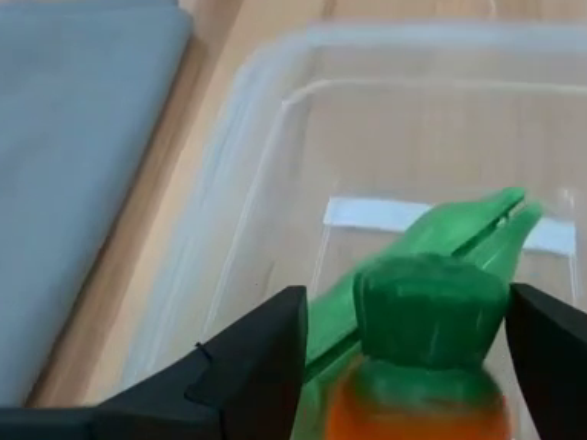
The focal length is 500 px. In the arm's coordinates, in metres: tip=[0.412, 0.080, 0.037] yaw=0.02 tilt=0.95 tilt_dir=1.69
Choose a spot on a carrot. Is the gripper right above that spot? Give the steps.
Carrot: at (413, 400)
Where the gripper would land: (406, 303)
Offset right in the image: about 0.000 m
Offset up in the image: about -0.021 m
Image right, in the arm's axes = (cos(yaw), sin(yaw)) = (cos(0.02), sin(0.02)) = (1.000, 0.020)
Image up, in the arm's axes = (-sin(yaw), cos(yaw)) = (-0.020, 1.000)
Move = offset right * image right + offset up * image up = 0.000 * (1.000, 0.020) + (-0.021) * (-0.020, 1.000) = (0.000, -0.021) m
Goal = tip + move = (0.412, 0.080) + (0.000, -0.021) = (0.412, 0.059) m
Distance to move = sqrt(0.000^2 + (-0.021)^2) = 0.021 m
Lined up (within 0.02 m)? 0.021 >= 0.02, so no
